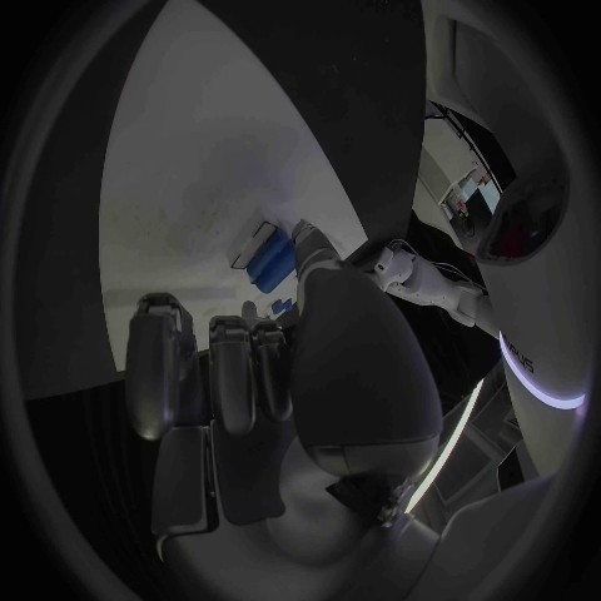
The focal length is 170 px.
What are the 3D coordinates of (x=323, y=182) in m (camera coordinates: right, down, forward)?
(0.027, -0.091, 0.145)

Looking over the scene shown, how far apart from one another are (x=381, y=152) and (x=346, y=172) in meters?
0.050

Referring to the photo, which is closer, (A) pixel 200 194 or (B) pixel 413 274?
(A) pixel 200 194

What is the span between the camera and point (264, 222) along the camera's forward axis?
13.3 centimetres

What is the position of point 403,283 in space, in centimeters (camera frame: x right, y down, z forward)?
(32.2, -4.1, 44.4)

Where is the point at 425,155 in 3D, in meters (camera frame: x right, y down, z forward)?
(1.055, -0.948, 0.938)

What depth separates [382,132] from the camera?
4.81 inches

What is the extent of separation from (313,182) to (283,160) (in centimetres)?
4.0

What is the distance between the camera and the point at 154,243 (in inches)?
3.82

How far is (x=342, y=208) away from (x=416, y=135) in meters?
0.130

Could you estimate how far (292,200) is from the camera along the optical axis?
0.476 ft

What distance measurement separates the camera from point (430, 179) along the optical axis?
1.010 metres

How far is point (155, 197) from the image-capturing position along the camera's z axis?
0.075 m

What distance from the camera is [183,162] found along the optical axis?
0.071 meters

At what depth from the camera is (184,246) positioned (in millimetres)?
118

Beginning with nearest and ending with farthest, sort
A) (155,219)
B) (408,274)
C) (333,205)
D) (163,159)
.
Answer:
1. (163,159)
2. (155,219)
3. (333,205)
4. (408,274)

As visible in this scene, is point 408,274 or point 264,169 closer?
point 264,169

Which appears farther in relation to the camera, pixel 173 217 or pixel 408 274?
pixel 408 274

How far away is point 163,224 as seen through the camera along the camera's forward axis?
0.302 ft

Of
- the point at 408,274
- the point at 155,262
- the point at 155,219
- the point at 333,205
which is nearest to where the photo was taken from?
the point at 155,219

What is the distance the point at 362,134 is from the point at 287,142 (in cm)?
7.6

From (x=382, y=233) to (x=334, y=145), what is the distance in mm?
300

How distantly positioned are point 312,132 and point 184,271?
0.474 ft
